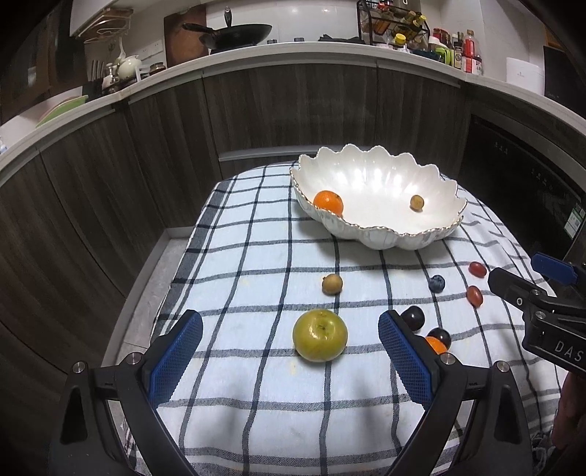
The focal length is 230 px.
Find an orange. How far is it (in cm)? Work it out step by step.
Position in the image: (328, 200)
Opposite edges: (315, 195), (343, 206)
Span in the image = sqrt((343 - 315)**2 + (206 - 195)**2) = 30 px
True span ~ 4.4 cm
Distance = focal length * true span / span in the image = 230 * 4.4 / 30 = 33.7 cm
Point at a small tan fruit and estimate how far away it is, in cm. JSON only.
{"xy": [332, 283], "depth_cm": 23.9}
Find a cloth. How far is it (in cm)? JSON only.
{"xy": [249, 407], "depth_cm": 15.8}
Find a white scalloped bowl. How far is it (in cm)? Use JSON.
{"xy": [375, 184], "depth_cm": 40.9}
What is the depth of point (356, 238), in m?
0.260
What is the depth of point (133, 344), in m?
0.657
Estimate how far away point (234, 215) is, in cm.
36.3
